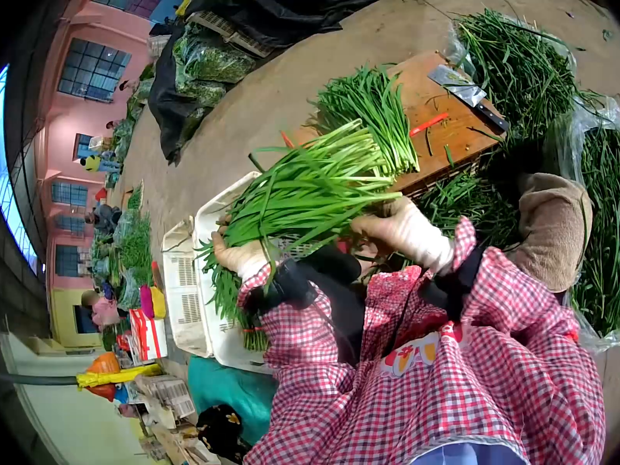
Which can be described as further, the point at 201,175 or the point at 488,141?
the point at 201,175

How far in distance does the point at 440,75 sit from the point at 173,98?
168.7cm

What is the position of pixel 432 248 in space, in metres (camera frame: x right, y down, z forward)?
(0.148, 0.019, 0.262)

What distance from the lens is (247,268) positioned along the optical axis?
0.341 metres

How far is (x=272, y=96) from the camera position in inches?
49.81

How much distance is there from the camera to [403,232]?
0.274m

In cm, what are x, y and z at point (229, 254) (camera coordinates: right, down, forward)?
(-12.6, 3.5, 35.6)

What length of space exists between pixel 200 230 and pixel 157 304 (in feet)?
5.037

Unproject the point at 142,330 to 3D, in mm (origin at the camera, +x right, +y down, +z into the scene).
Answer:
(-1559, 887, 1651)

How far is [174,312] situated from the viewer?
113.9 centimetres

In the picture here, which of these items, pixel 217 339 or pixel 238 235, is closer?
pixel 238 235

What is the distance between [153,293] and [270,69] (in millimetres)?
2080

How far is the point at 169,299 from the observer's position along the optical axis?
1.123 metres

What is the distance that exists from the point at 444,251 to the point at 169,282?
132.5 centimetres

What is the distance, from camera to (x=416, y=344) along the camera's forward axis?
0.271 m

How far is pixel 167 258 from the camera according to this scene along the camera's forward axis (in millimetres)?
1171

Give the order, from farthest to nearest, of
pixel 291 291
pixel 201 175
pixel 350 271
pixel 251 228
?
pixel 201 175 > pixel 350 271 > pixel 251 228 > pixel 291 291

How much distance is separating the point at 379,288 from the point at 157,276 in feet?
7.240

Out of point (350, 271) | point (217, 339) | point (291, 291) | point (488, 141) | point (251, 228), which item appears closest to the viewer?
point (291, 291)

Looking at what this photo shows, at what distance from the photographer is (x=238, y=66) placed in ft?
4.428

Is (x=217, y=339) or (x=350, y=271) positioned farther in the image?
(x=217, y=339)

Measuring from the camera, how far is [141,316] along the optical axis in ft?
5.630

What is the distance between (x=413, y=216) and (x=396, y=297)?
25.3 centimetres
